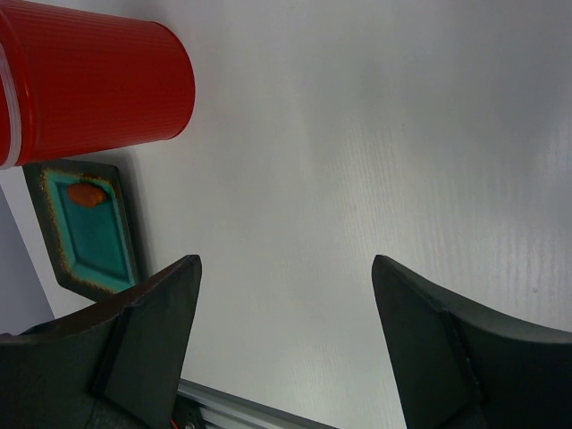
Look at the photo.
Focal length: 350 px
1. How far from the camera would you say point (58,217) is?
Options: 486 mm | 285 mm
486 mm
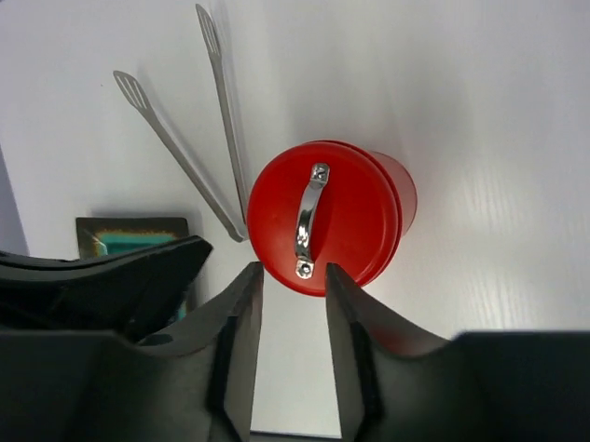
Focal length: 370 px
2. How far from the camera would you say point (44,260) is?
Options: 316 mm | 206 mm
206 mm
